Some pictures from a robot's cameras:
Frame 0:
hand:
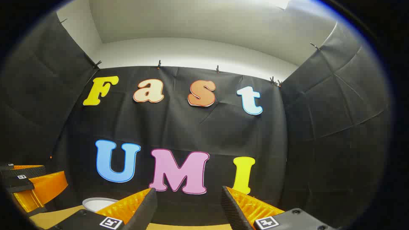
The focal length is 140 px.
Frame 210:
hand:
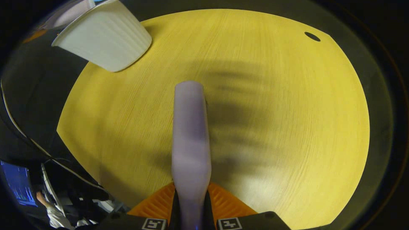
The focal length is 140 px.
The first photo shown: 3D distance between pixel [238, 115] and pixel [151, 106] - 59 centimetres
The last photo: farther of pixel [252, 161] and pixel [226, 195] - Pixel [252, 161]
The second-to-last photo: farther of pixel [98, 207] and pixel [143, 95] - Pixel [143, 95]
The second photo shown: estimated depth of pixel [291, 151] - 16 centimetres
